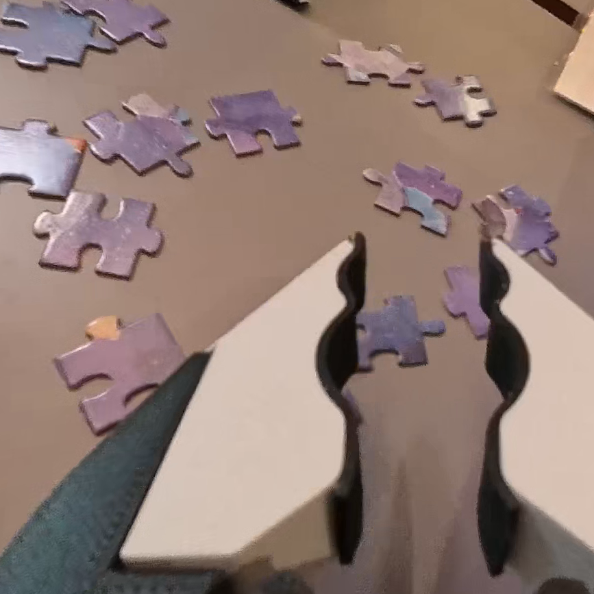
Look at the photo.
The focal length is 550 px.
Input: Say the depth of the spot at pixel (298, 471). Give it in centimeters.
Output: The spot at pixel (298, 471) appears at a camera distance of 8 cm.
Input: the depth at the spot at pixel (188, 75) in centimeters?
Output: The range from the camera to the spot at pixel (188, 75) is 25 cm.
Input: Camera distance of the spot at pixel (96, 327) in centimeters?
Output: The distance between the lens and the spot at pixel (96, 327) is 19 cm.
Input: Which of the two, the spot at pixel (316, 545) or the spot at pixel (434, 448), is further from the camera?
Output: Of the two, the spot at pixel (316, 545) and the spot at pixel (434, 448), the farther is the spot at pixel (434, 448).
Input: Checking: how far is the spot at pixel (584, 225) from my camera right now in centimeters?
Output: The spot at pixel (584, 225) sits 23 cm from the camera.
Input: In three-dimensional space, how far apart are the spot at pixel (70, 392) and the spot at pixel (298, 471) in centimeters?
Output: distance from the spot at pixel (70, 392) to the spot at pixel (298, 471) is roughly 12 cm
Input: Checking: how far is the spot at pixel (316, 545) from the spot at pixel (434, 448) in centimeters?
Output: The vector from the spot at pixel (316, 545) to the spot at pixel (434, 448) has a length of 12 cm.
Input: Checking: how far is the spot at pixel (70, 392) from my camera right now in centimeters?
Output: The z-distance from the camera to the spot at pixel (70, 392) is 18 cm.
